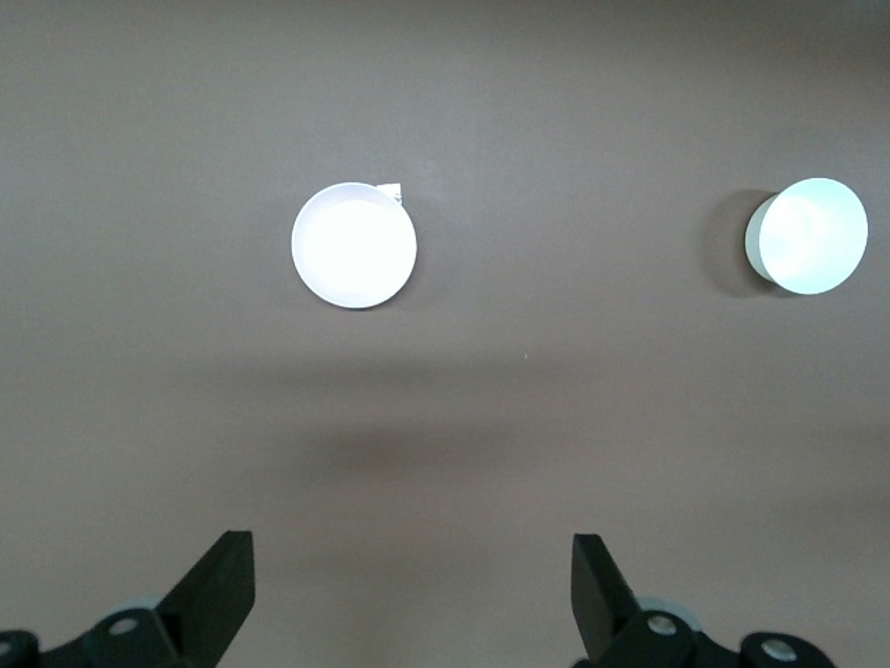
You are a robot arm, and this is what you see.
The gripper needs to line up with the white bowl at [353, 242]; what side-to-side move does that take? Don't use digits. left by nine centimetres
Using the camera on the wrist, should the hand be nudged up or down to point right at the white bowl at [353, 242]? up
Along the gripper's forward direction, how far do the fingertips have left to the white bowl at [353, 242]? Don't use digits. forty centimetres
